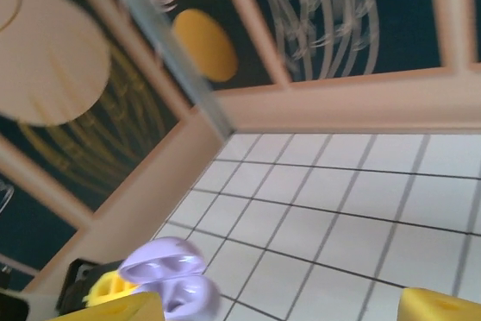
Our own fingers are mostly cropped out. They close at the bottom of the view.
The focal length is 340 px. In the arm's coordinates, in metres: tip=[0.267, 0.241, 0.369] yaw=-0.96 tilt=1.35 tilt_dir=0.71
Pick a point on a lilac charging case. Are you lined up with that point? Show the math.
Lilac charging case: pixel (167, 265)
Spot straight below the gripper: below the image
Offset right in the image ≈ -0.075 m
Offset up in the image ≈ 0.056 m
Image right, in the arm's axes = (cos(yaw), sin(yaw)) = (cos(-0.96), sin(-0.96)) = (0.574, -0.819)
Image up, in the arm's axes = (-sin(yaw), cos(yaw)) = (0.819, 0.574)
Move = offset right * image right + offset up * image up = -0.075 * (0.574, -0.819) + 0.056 * (0.819, 0.574) = (0.003, 0.094) m
Target = tip + move = (0.267, 0.241) + (0.003, 0.094) = (0.270, 0.335) m
Length of the move = sqrt(0.003^2 + 0.094^2) = 0.094 m
Lined up (within 0.02 m)? 0.094 >= 0.02, so no
